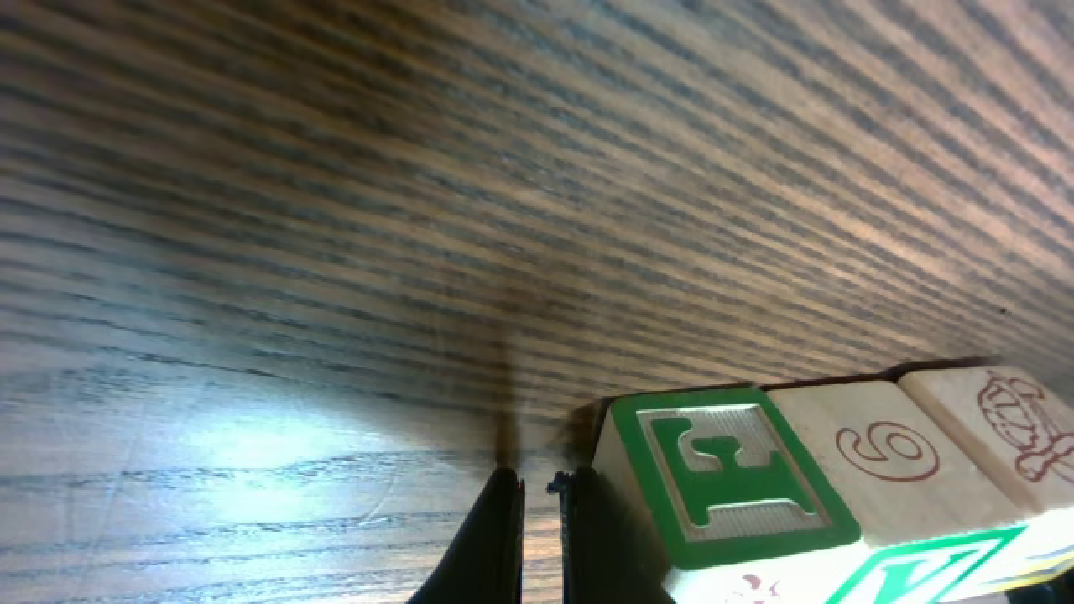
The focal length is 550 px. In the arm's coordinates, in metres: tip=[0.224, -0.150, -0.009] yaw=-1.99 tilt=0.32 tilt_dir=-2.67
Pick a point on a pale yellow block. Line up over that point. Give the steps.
Pale yellow block: pixel (994, 408)
Spot straight below the gripper: (528, 476)
Offset right in the image ≈ 0.087 m
Offset up in the image ≈ 0.008 m
Image right, in the arm's axes = (cos(yaw), sin(yaw)) = (cos(-1.99), sin(-1.99)) = (-0.407, -0.913)
Image up, in the arm's axes = (-sin(yaw), cos(yaw)) = (0.913, -0.407)
Move = offset right * image right + offset up * image up = 0.087 * (-0.407, -0.913) + 0.008 * (0.913, -0.407) = (-0.028, -0.083) m
New position = tip + move = (0.224, -0.150) + (-0.028, -0.083) = (0.196, -0.233) m
Length of the move = sqrt((-0.028)^2 + (-0.083)^2) = 0.088 m
Lined up before moving (within 0.02 m)? 0.088 >= 0.02, so no
